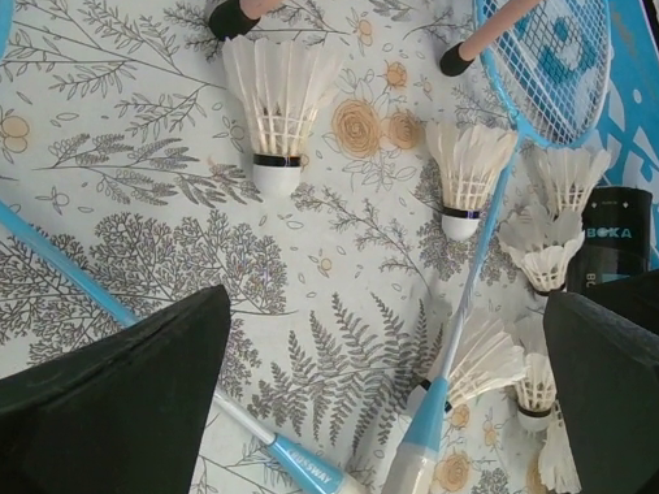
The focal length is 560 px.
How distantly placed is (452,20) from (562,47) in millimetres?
126

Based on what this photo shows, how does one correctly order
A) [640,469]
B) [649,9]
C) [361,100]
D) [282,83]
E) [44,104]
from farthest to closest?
[649,9] > [361,100] > [282,83] > [44,104] > [640,469]

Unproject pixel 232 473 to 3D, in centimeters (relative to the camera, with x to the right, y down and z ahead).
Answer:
(-5.1, 12.2, 31.1)

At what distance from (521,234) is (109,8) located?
12.31 inches

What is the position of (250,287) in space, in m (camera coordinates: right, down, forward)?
(-0.043, 0.023, 0.322)

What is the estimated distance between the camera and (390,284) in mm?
377

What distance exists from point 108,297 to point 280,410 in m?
0.117

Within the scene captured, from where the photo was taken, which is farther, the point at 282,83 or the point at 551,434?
the point at 551,434

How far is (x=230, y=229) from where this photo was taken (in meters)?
0.318

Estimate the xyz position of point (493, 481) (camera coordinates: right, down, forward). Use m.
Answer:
(0.127, 0.182, 0.423)

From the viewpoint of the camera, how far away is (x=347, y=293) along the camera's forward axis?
0.358 m

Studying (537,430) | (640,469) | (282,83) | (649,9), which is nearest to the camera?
(640,469)

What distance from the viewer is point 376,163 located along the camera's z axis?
37.6 centimetres

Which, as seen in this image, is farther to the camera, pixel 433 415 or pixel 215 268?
pixel 433 415

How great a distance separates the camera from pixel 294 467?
309 mm

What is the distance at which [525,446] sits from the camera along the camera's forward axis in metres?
0.446

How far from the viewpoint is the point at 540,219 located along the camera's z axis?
43.8cm

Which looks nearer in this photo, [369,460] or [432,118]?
[369,460]

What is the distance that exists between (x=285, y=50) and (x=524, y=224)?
0.243 metres

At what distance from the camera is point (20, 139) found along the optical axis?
0.266m

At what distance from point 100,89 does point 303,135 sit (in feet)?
0.334

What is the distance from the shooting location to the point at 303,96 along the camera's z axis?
0.984ft

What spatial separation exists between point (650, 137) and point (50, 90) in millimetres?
568
